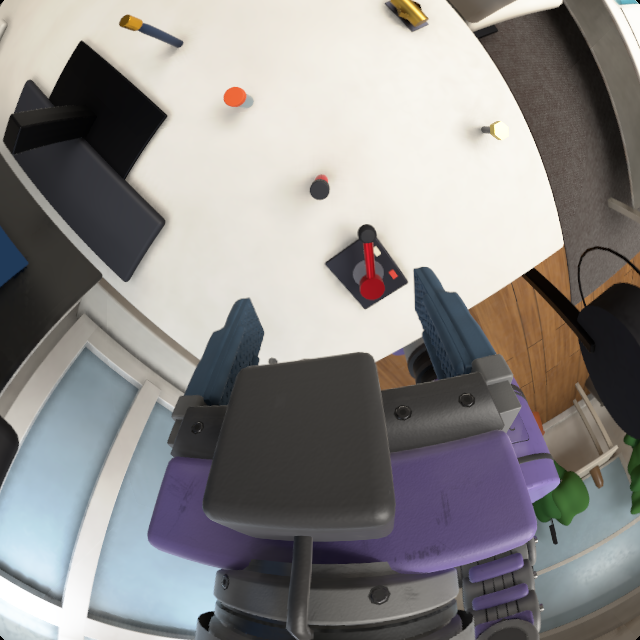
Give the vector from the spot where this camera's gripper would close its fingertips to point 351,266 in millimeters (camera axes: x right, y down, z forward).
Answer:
(35, -63, 209)

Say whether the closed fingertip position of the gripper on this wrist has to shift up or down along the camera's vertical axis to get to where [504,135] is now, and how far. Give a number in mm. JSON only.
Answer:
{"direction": "up", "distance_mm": 203}

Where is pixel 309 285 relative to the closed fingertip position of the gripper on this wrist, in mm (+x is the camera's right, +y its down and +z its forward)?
(-23, -40, 239)

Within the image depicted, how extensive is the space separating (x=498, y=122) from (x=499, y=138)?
0.020m

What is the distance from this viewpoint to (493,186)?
0.942 ft

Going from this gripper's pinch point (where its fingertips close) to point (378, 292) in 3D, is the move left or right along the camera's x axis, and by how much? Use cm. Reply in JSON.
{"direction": "right", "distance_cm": 6.7}

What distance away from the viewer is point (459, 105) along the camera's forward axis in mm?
228

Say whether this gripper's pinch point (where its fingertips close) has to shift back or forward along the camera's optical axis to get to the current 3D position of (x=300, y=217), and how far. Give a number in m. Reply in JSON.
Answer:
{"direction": "forward", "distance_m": 0.177}

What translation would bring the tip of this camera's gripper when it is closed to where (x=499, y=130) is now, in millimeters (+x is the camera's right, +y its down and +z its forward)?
(197, -206, 50)

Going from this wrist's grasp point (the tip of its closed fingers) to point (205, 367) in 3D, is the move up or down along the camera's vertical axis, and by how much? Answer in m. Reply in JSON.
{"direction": "down", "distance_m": 0.031}

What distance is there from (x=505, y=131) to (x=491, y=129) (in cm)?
1.8

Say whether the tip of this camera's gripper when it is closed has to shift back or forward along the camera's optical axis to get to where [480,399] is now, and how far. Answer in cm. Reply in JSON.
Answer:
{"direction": "back", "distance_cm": 9.7}

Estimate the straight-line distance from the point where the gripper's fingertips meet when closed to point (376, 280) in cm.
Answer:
18.8

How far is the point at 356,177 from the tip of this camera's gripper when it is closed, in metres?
0.221

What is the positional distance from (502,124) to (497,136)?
0.059 feet

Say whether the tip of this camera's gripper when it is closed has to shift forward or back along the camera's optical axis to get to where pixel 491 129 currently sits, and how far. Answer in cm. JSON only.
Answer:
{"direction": "forward", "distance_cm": 5.6}

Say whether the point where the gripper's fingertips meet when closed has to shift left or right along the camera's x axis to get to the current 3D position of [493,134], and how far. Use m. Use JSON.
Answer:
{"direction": "right", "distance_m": 0.191}

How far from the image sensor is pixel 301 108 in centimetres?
24.9

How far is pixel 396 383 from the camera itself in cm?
166.9

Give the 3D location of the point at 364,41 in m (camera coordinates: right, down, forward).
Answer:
(0.051, -0.320, 0.190)
